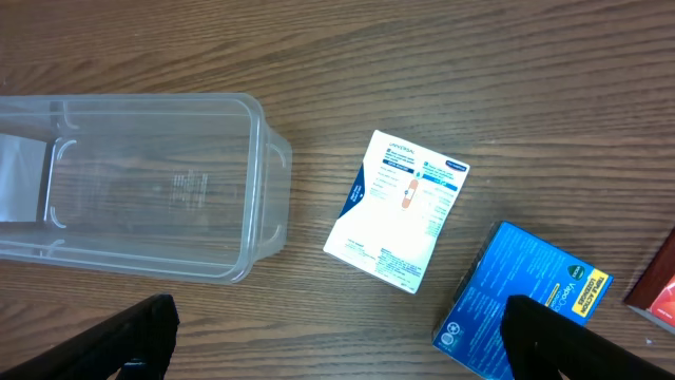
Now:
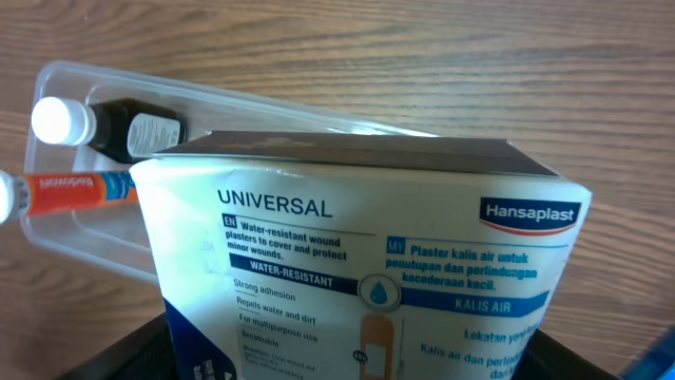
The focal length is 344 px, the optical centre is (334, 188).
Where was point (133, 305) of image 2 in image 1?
[41, 318]
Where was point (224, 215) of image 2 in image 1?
moved
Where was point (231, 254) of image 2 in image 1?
moved
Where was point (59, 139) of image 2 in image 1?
out of view
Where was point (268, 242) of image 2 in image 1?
moved
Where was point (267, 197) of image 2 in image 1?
moved
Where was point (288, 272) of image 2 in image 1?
moved
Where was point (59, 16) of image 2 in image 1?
out of view
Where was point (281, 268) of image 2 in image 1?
moved
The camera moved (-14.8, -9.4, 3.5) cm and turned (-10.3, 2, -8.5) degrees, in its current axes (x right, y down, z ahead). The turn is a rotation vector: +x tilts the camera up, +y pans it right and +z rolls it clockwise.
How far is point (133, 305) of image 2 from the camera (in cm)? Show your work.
Same point in image 1: (41, 318)
Lens distortion: small
Corrected for the turn = (41, 318) rotated by (10.3, -2, 8.5) degrees = (20, 210)
Shift in x = 20 - 133 = -113 px
Pixels from centre = 20 - 334 = -314 px
Depth = (focal length * move right - pixels from centre * move ahead) / shift = (344 * (-14.8) - (-314) * 3.5) / (-113) = (-5091.2 - (-1099)) / (-113) = -3992.2 / (-113) = 35.3 cm
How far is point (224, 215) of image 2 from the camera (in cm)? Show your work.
Same point in image 1: it moved, so can't triangulate
Depth ~ 6.5 cm
